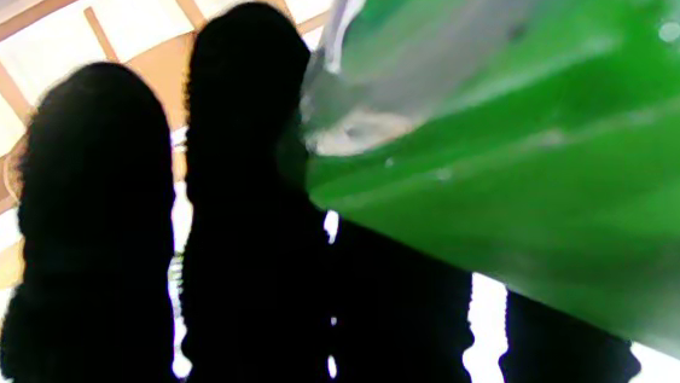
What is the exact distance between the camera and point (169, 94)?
0.432 metres

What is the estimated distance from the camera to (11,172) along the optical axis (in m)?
0.428

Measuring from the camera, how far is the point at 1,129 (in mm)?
431

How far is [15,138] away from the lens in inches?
16.98
